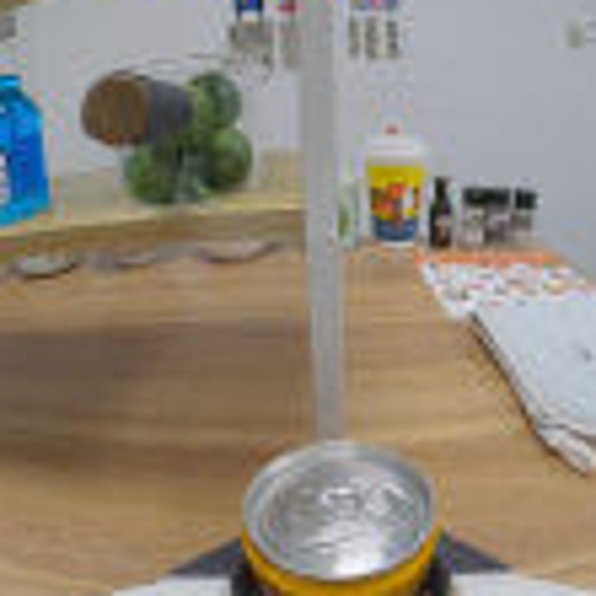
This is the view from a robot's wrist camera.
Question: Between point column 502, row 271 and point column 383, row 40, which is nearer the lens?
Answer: point column 502, row 271

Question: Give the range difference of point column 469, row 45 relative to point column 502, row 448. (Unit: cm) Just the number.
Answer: 145.3

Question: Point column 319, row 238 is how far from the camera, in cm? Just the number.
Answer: 15.6

